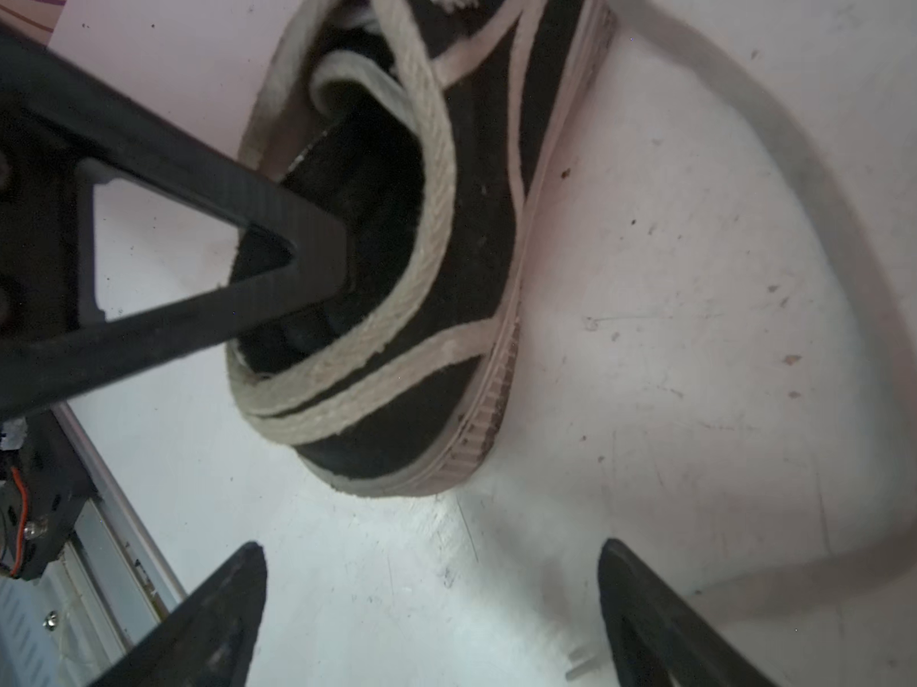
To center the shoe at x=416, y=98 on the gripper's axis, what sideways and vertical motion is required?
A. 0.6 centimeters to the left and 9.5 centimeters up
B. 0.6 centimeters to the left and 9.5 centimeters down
A
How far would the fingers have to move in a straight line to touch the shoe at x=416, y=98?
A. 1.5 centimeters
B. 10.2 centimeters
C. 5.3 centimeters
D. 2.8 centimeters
B
